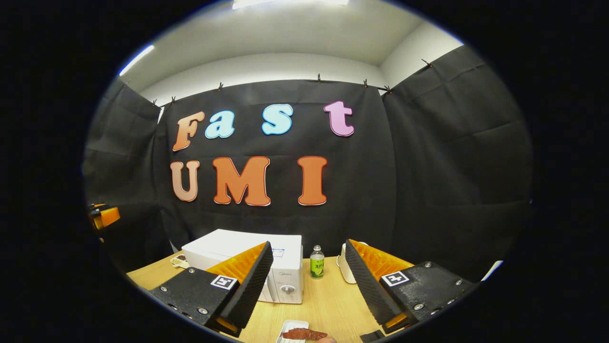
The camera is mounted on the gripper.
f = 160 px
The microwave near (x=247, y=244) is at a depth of 20 in.
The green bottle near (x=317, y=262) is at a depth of 21 in.
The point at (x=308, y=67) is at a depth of 44 in.
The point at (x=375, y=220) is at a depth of 33 in.
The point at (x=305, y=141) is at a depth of 33 in.
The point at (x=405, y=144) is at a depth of 32 in.
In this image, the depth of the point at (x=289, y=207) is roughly 32 in.
